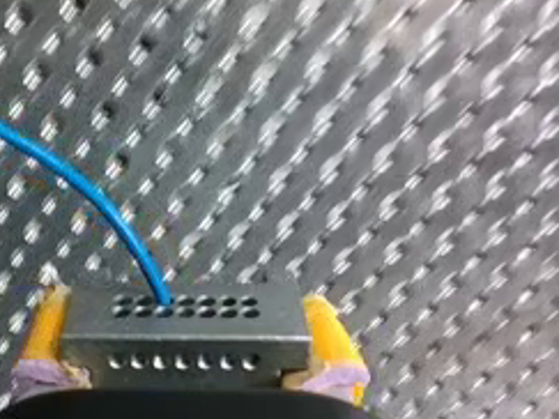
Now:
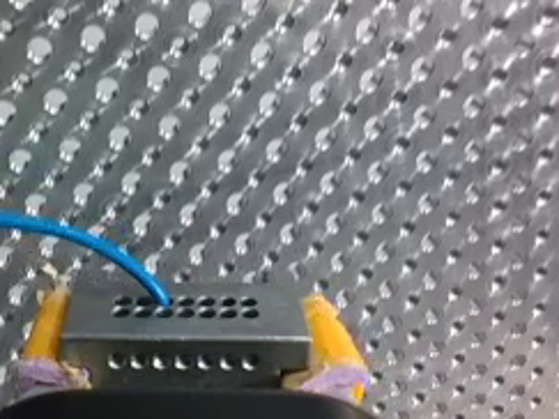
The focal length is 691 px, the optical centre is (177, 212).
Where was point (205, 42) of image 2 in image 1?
out of view
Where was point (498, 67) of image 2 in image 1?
out of view
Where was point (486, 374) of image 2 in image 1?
out of view
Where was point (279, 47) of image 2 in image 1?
out of view
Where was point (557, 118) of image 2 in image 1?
out of view
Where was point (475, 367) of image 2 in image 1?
out of view
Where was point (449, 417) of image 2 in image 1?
out of view
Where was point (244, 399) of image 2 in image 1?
on the gripper
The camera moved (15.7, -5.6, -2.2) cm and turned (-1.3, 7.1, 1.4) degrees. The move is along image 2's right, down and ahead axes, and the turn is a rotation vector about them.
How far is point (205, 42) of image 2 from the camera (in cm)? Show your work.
Same point in image 1: out of view, so can't triangulate
Depth ≈ 25.7 cm
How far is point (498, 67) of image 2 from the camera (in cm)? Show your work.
Same point in image 1: out of view, so can't triangulate
Depth ≈ 27.2 cm
